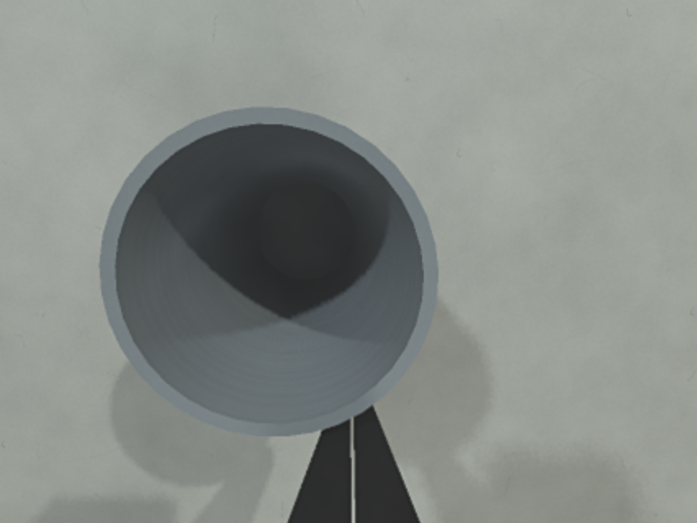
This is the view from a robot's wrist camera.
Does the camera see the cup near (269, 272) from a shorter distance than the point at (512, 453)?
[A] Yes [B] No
[A] Yes
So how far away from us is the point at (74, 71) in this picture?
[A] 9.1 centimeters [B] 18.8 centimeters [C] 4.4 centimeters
[B] 18.8 centimeters
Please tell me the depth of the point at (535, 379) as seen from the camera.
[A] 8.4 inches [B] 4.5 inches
[A] 8.4 inches
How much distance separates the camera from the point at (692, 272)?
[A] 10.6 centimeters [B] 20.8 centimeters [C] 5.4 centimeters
[B] 20.8 centimeters
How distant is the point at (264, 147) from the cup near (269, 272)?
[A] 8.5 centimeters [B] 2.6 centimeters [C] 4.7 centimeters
[A] 8.5 centimeters
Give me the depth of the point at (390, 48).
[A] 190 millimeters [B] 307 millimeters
[A] 190 millimeters
